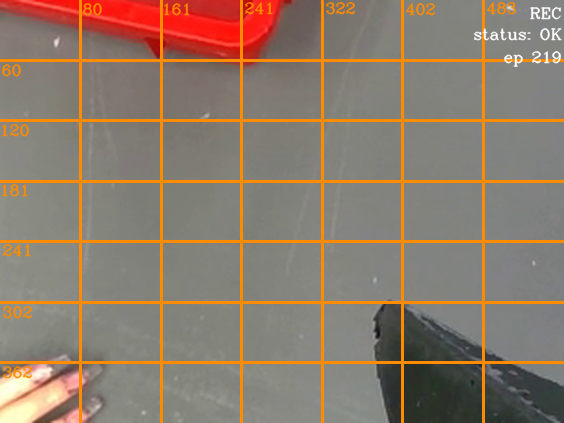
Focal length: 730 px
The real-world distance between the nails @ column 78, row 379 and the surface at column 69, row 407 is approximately 2.2cm.
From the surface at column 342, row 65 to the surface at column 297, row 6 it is 4.8cm.
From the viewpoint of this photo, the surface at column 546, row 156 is 43.0cm away.
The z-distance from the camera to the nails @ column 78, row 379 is 40.9cm.
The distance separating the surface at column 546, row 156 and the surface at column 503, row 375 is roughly 34.5cm.
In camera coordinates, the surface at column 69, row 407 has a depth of 41.8cm.
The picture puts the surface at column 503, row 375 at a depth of 10.9cm.
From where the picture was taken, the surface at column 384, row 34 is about 44.8cm away.
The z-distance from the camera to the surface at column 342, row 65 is 44.6cm.
